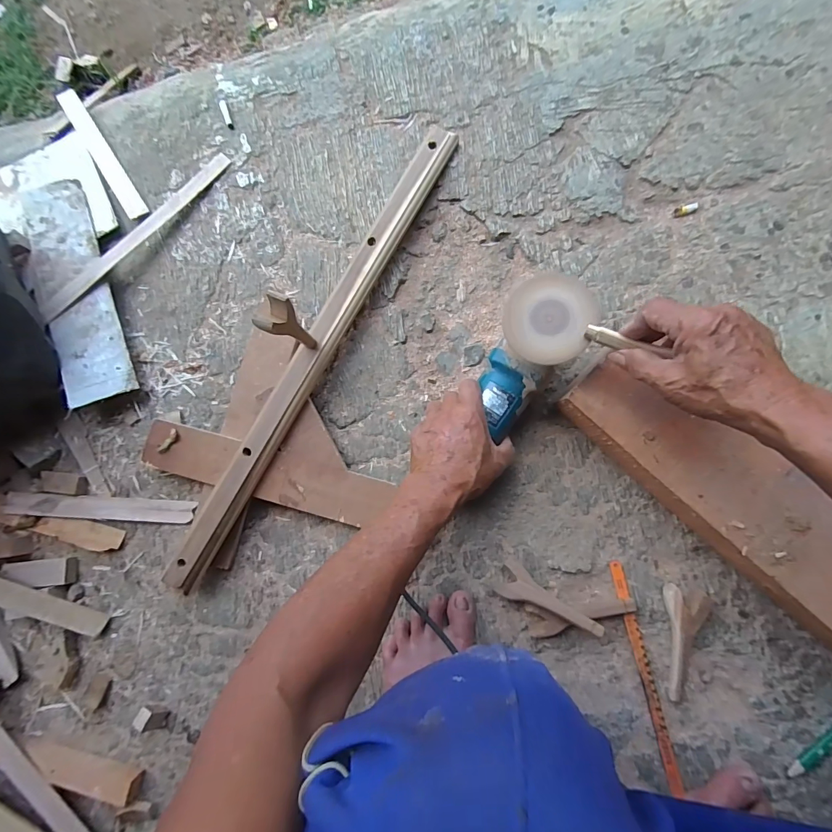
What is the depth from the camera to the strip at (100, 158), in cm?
60.6
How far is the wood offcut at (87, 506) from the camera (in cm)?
53.4
